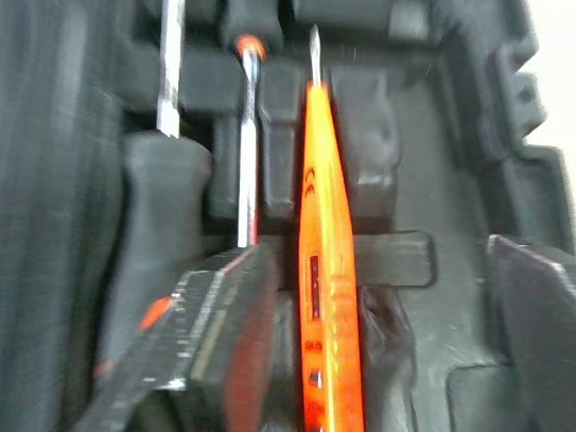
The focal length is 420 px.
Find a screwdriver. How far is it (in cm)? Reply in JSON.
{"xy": [329, 309], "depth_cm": 10.9}
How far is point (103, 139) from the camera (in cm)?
10.9
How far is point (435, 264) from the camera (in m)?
0.14
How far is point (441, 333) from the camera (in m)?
0.13
